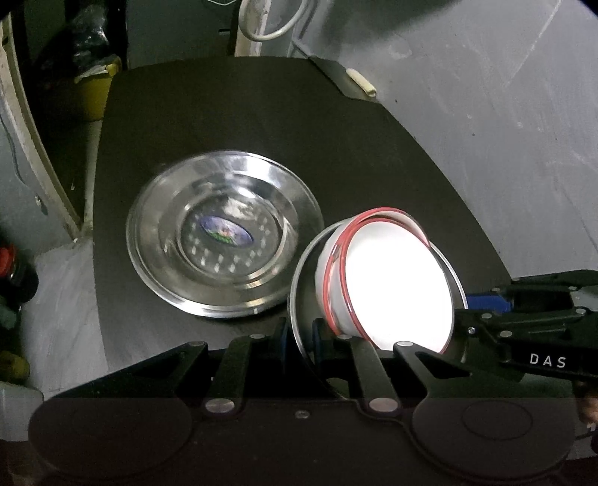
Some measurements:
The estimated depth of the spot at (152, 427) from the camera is 0.045 m.
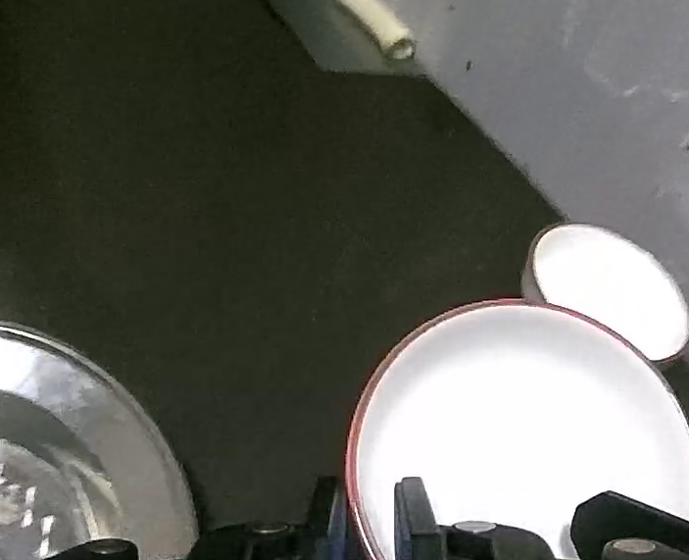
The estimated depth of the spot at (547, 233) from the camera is 0.336 m.
